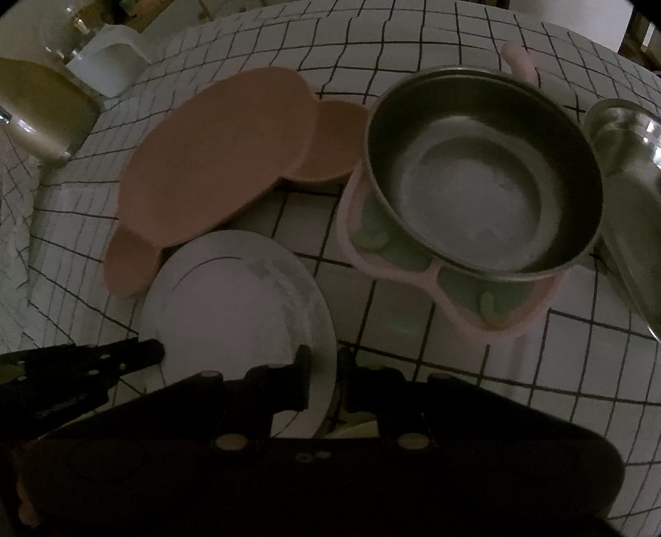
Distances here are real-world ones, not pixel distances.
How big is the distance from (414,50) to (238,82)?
167 mm

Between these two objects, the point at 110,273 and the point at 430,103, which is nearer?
the point at 430,103

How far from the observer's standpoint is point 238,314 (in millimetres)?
179

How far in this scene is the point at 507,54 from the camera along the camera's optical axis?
12.5cm

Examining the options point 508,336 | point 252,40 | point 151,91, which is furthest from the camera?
point 151,91

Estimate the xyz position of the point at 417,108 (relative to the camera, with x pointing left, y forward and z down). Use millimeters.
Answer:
(-52, 145, -96)

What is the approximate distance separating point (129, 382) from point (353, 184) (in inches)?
9.37

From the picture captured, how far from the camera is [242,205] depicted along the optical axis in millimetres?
190

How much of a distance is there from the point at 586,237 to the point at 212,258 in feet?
0.669

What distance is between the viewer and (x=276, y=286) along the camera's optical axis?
0.170 m

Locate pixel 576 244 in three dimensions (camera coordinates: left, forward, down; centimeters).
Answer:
(-11.1, 10.1, -1.6)

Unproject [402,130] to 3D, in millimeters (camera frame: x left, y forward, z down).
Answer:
(-43, 150, -82)

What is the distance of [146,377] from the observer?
0.620 ft

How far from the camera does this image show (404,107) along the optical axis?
0.465 feet

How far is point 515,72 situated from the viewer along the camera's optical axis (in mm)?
126

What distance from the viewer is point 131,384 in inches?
8.50

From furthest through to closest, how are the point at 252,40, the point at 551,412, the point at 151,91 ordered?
the point at 151,91 > the point at 252,40 > the point at 551,412

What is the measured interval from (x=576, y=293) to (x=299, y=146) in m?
0.216

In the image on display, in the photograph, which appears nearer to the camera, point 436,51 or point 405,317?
point 405,317

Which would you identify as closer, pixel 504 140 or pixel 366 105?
pixel 504 140

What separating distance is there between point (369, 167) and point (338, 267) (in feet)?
0.263

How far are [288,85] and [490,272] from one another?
208 mm

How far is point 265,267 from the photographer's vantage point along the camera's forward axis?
6.75 inches
